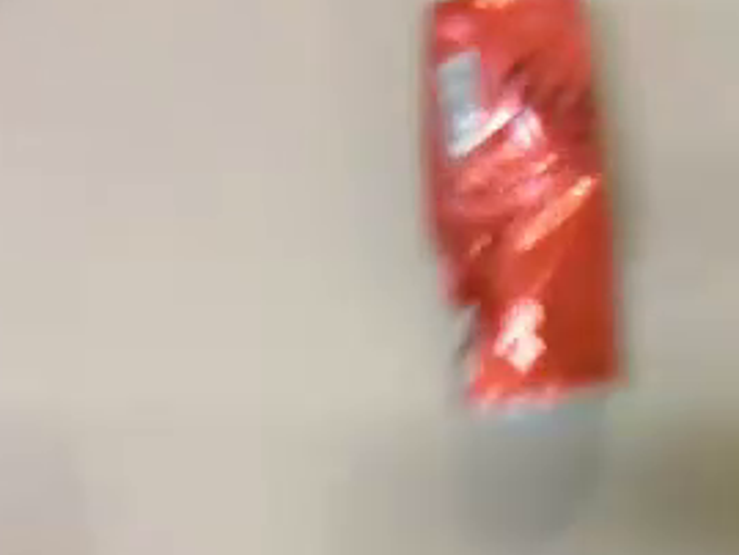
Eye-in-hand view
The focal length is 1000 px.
distance from camera to the spot at [347, 201] ... 34.9 cm
foreground pick, the spot at [105, 160] vs the spot at [721, 537] ... the spot at [721, 537]
3D distance between the spot at [105, 160] and the spot at [347, 201] ... 10.2 cm
the spot at [133, 462] depth (from camera) ... 37.2 cm
